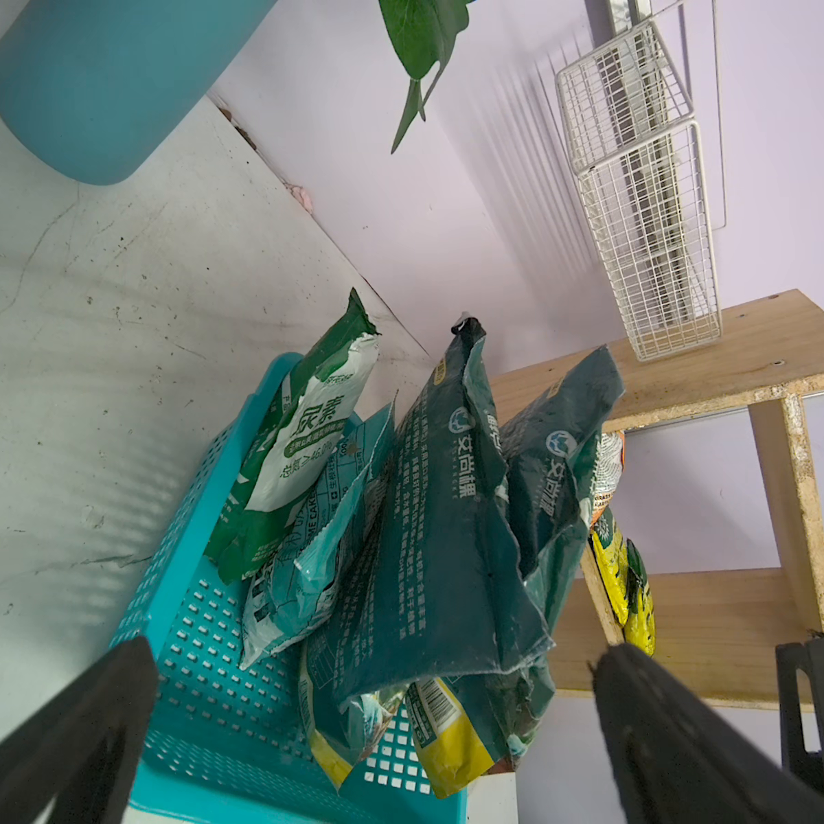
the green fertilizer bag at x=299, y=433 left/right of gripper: left
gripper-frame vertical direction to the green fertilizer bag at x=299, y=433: down
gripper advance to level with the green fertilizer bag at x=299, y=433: 184 mm
